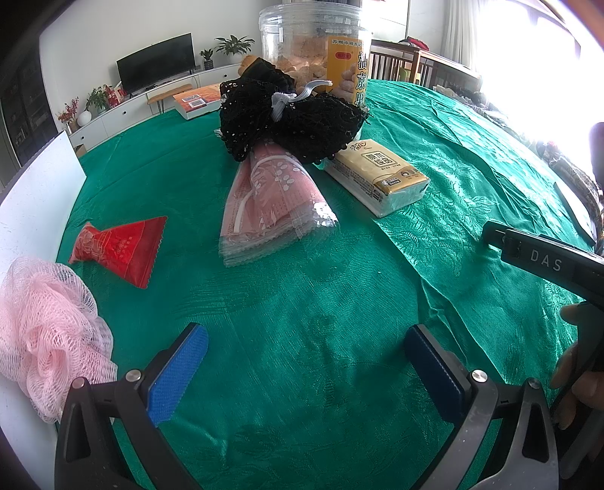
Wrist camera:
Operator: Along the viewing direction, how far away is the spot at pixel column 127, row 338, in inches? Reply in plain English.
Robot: Around 4.0 inches.
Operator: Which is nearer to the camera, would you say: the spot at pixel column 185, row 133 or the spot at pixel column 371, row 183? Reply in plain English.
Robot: The spot at pixel column 371, row 183 is nearer the lens.
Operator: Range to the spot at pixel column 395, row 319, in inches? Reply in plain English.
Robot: About 4.5 inches from the camera.
